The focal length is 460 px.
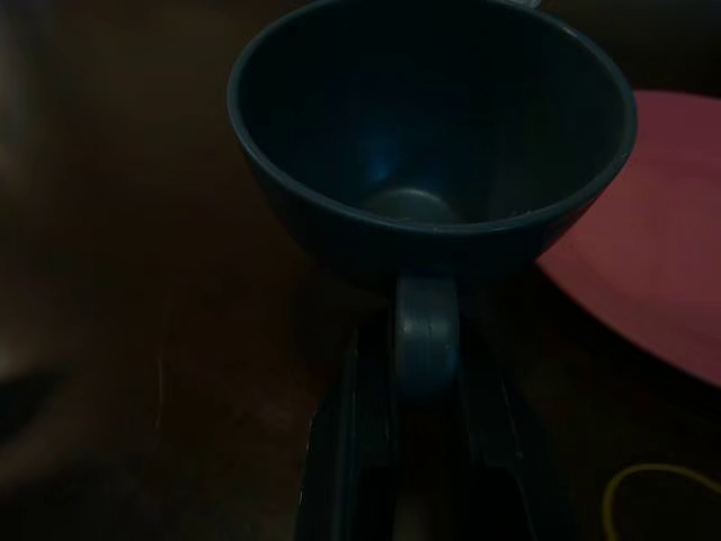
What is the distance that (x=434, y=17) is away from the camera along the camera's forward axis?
0.14 m

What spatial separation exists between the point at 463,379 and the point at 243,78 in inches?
3.25

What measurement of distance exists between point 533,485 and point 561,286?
11.6cm

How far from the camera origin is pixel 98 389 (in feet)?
0.49

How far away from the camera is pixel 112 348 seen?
162mm

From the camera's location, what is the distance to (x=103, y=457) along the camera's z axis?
5.34 inches

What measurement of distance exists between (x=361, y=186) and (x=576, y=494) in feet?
0.39

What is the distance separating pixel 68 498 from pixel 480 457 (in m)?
0.12

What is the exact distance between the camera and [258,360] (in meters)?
0.16

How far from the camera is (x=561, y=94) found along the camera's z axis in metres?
0.12

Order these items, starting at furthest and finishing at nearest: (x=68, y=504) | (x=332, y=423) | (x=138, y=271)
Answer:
(x=138, y=271)
(x=68, y=504)
(x=332, y=423)

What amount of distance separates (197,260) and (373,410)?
13.9 cm

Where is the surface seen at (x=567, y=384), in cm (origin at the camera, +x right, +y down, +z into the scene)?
(7.0, 4.0, 15.3)

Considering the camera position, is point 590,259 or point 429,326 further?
point 590,259

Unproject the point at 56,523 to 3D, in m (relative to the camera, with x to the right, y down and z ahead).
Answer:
(-0.082, 0.070, 0.124)

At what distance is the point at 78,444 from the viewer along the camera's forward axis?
139 millimetres

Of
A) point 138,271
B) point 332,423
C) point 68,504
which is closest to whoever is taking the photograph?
point 332,423

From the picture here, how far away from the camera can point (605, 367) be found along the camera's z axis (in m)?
0.16

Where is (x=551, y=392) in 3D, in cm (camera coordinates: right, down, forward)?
(6.3, 4.2, 15.1)

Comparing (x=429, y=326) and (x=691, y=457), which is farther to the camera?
(x=691, y=457)

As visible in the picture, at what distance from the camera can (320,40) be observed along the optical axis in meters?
0.13

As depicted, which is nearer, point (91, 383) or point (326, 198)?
point (326, 198)

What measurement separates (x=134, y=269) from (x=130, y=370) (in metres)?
0.05
